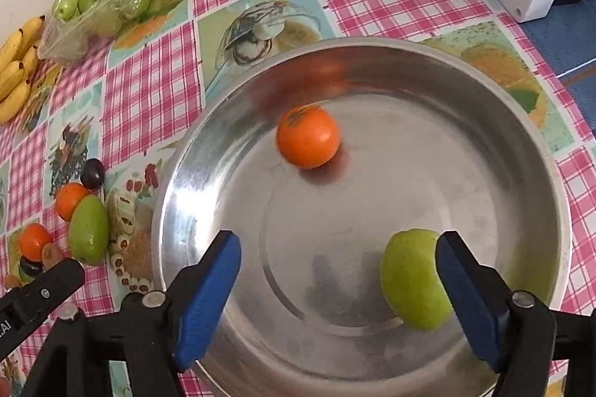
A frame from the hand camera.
**Question:** Suppose the frame were flipped horizontally; would the orange at (306,131) then be rightward of the green fruit at (410,284)?
**Answer:** yes

**Question:** Suppose the green fruit at (410,284) gets nudged to the right in the picture; would it end up more centred?
**Answer:** no

